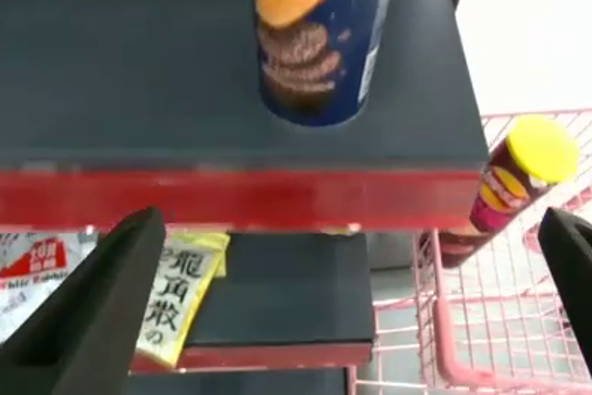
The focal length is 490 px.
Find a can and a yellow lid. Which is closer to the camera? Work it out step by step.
Can: at (319, 6), depth: about 21.0 cm
Yellow lid: at (544, 150), depth: about 43.6 cm
Comparison: 21.0 < 43.6
Answer: can
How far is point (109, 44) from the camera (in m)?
0.312
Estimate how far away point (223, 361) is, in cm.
66.2
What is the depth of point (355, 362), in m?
0.679
